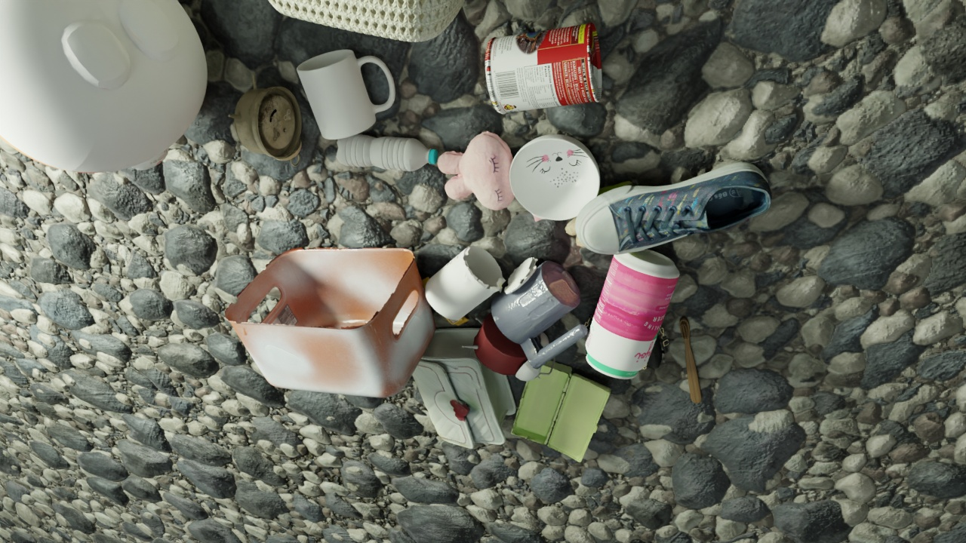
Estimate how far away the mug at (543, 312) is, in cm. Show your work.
Endpoints: (504, 337), (574, 280)
Actual size ≈ 12.9 cm
Size in the image = sqrt((574 - 504)^2 + (337 - 280)^2) = 90 px
Focal length ≈ 690 px
Distance = focal length * actual size / size in the image = 690 * 12.9 / 90 = 98.9 cm
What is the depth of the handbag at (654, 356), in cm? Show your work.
Endpoints: (589, 318), (658, 367)
Actual size ≈ 12.4 cm
Size in the image = sqrt((658 - 589)^2 + (367 - 318)^2) = 85 px
Distance = focal length * actual size / size in the image = 690 * 12.4 / 85 = 100.7 cm
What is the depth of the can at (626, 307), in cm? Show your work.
Endpoints: (652, 250), (606, 375)
Actual size ≈ 18.0 cm
Size in the image = sqrt((652 - 606)^2 + (375 - 250)^2) = 133 px
Distance = focal length * actual size / size in the image = 690 * 18.0 / 133 = 93.4 cm
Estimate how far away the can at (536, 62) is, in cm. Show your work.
Endpoints: (485, 76), (601, 61)
Actual size ≈ 13.3 cm
Size in the image = sqrt((601 - 485)^2 + (76 - 61)^2) = 117 px
Distance = focal length * actual size / size in the image = 690 * 13.3 / 117 = 78.4 cm
